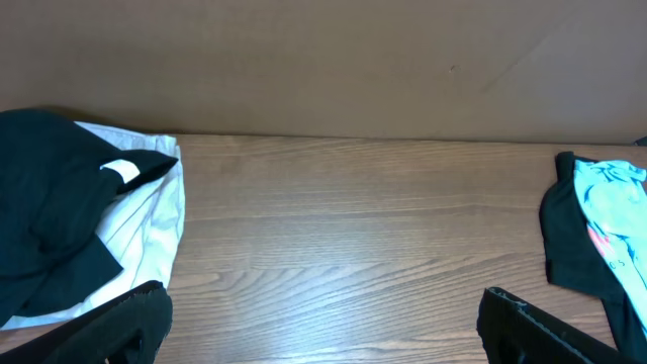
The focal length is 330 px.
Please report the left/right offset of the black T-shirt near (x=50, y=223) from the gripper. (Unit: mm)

Best guess: 287 millimeters left.

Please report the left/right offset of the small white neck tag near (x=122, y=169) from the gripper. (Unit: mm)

Best guess: 237 millimeters left.

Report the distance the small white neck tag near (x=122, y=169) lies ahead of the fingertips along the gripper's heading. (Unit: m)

Something like 0.280 meters.

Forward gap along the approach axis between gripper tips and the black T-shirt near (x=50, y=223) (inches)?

Roughly 8.5 inches ahead of the tips.

